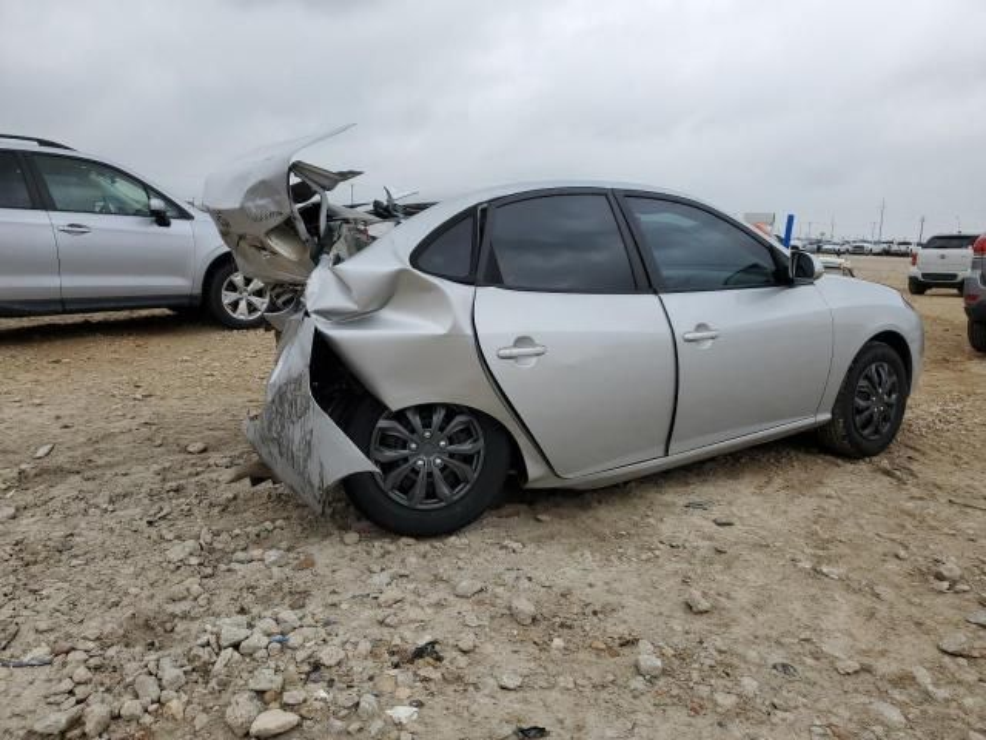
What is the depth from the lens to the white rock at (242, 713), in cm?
224.2
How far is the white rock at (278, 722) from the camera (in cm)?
219.3
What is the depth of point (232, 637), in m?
2.587
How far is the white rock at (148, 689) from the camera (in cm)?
233.6
